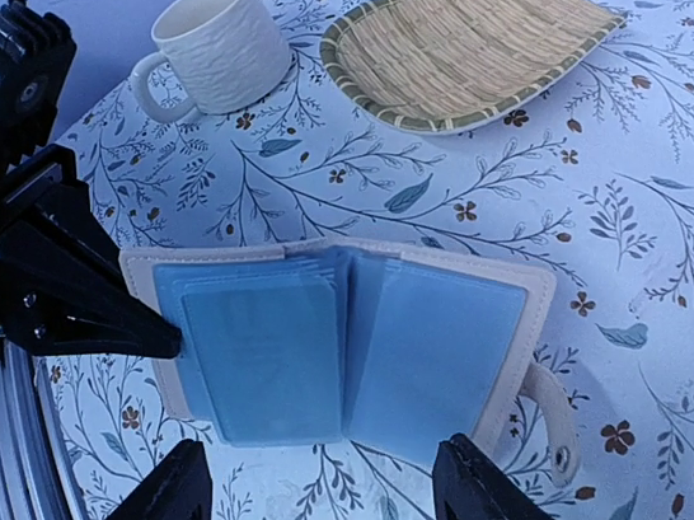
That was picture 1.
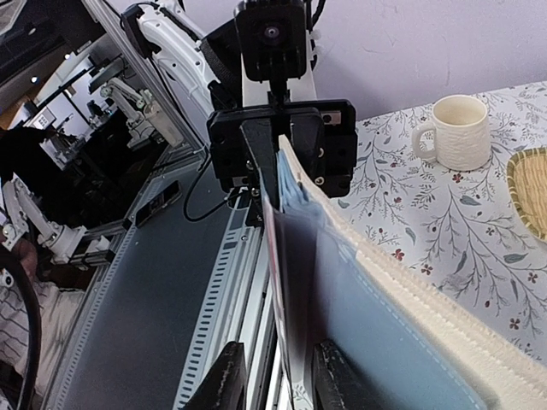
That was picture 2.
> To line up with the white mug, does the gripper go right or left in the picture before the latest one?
left
